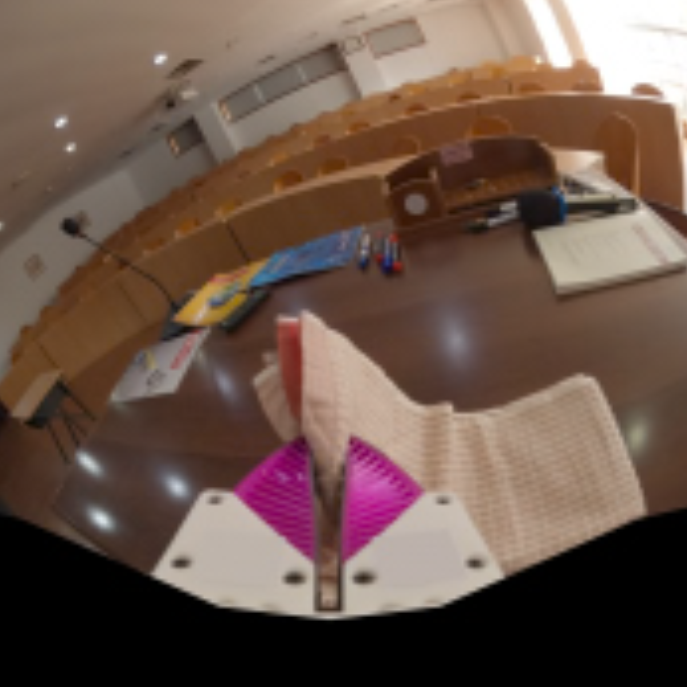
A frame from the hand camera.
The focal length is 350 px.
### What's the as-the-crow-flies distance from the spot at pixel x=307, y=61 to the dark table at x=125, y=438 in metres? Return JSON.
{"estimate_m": 7.49}

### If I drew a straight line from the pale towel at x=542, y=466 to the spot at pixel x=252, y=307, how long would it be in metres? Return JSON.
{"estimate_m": 0.65}

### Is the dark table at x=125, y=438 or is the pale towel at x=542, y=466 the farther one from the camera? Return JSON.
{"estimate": "dark table"}

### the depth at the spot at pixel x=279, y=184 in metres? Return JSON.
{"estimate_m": 3.41}

